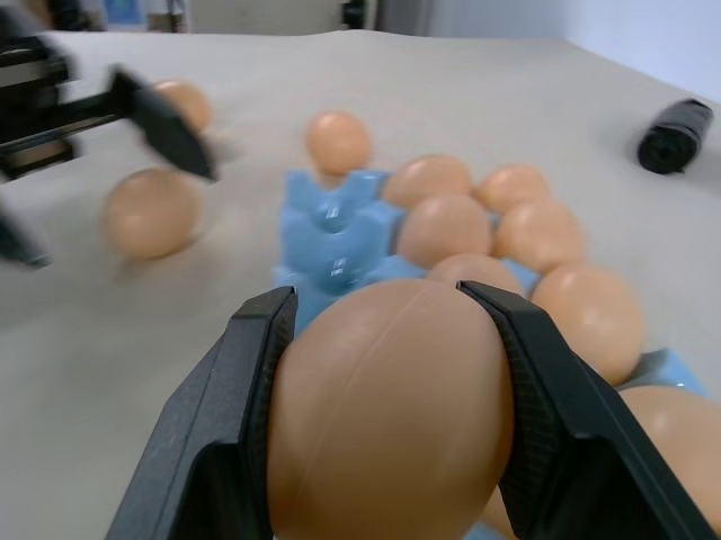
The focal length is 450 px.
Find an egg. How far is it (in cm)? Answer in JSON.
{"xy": [391, 426], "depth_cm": 6.4}
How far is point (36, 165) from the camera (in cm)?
20.5
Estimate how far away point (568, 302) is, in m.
0.168
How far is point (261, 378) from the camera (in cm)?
6.7
